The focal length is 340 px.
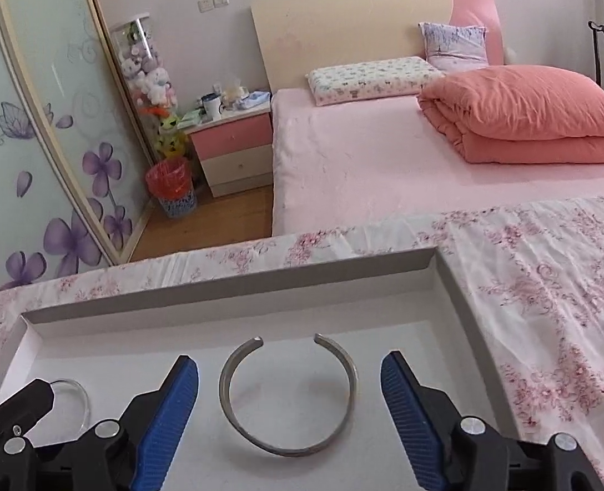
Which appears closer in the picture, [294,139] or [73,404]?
[73,404]

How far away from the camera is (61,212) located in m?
1.204

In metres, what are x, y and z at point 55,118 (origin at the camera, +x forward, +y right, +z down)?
(1.166, -1.089, -0.599)

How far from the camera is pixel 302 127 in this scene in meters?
1.341

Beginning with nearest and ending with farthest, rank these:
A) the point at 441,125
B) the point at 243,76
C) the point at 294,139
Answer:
the point at 441,125 → the point at 294,139 → the point at 243,76

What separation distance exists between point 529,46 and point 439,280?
2.552m

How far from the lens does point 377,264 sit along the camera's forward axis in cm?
19.7

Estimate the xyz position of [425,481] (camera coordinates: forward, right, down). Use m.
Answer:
(0.065, 0.031, 0.056)

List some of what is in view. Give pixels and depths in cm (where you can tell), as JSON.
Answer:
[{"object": "wider open silver cuff", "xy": [288, 395], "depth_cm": 16.7}, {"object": "pink floral cloth", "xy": [597, 328]}, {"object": "thin bangle", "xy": [77, 395]}]

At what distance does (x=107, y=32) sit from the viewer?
1531mm

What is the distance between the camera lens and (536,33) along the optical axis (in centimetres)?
161.2

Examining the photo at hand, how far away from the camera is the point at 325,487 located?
0.126 m

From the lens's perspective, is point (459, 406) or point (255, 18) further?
point (255, 18)

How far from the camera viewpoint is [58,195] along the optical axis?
119.0 cm

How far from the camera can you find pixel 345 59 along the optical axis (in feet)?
5.743

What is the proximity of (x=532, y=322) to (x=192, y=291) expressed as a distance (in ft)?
0.700

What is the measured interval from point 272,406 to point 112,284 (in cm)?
20.2

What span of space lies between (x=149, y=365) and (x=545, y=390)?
0.237 meters
